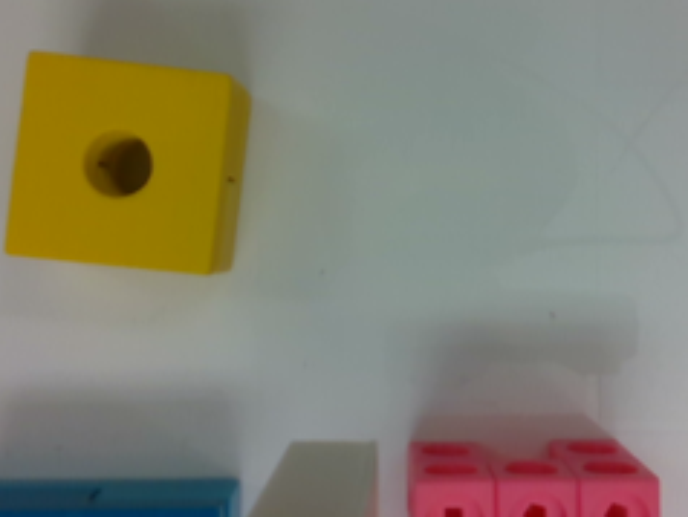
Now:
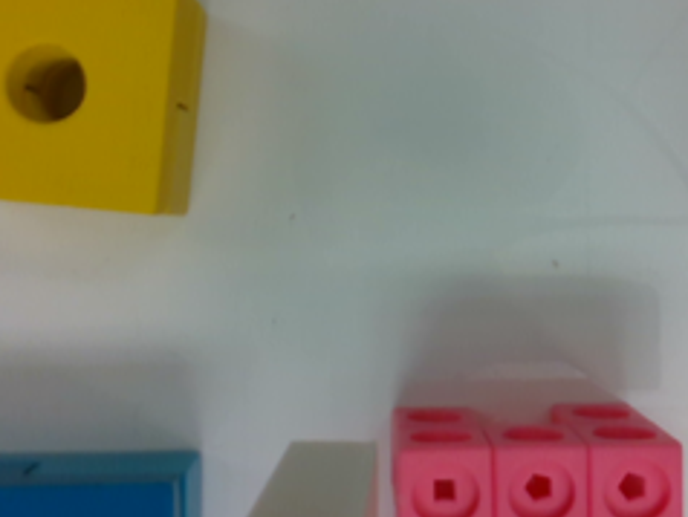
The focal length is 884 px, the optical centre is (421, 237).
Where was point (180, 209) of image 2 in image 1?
[226, 266]
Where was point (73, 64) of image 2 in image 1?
[139, 143]
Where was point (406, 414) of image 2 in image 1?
[420, 448]
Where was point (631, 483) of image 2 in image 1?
[616, 513]
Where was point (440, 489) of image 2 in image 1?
[450, 516]
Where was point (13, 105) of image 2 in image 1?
[89, 181]
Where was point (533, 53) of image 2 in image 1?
[534, 132]
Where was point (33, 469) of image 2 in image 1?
[96, 494]
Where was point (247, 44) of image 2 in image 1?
[285, 123]
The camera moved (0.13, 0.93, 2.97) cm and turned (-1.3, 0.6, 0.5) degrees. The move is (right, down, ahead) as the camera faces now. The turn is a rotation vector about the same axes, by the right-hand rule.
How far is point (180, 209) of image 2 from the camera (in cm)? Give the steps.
In image 1: (226, 266)
Lens distortion: small
Without the rotation = (226, 266) rotated by (1.3, -0.6, -0.5) degrees = (217, 248)
Shift in y = 248 - 209 = 39 px
Pixels from centre = 248 - 237 = 11 px
Depth = (focal length * move down - pixels from centre * move ahead) / shift = (884 * 0.93 - 11 * 2.97) / 39 = (822.12 - 32.67) / 39 = 789.45 / 39 = 20.2 cm
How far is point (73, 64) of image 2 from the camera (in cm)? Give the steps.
In image 1: (139, 143)
Lens distortion: small
Without the rotation = (139, 143) rotated by (1.3, -0.6, -0.5) degrees = (127, 125)
Shift in y = 125 - 64 = 61 px
Pixels from centre = 125 - 237 = -112 px
Depth = (focal length * move down - pixels from centre * move ahead) / shift = (884 * 0.93 - (-112) * 2.97) / 61 = (822.12 - (-332.64)) / 61 = 1154.76 / 61 = 18.9 cm
